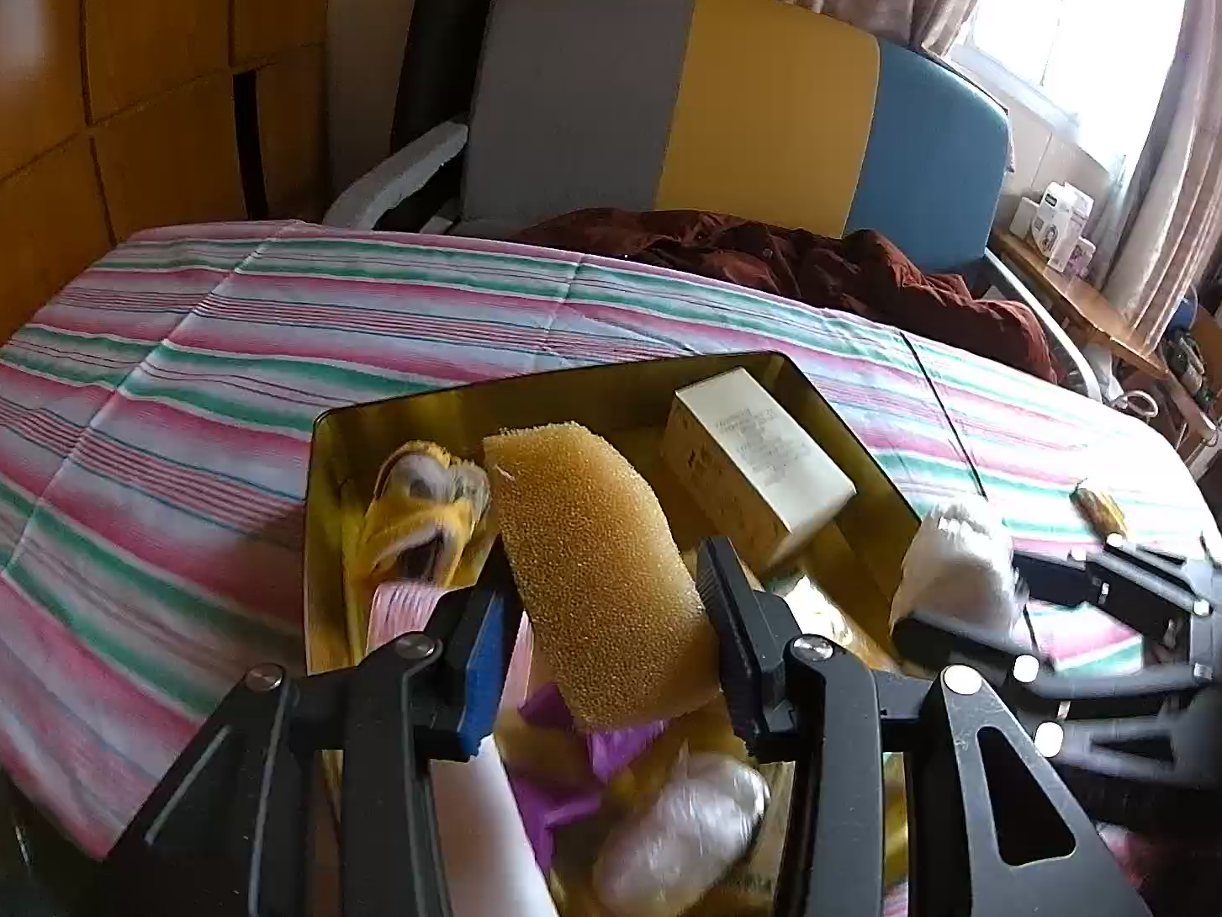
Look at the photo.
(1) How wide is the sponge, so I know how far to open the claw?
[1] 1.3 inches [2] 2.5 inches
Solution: 1
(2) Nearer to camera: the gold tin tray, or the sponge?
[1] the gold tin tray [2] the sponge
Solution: 2
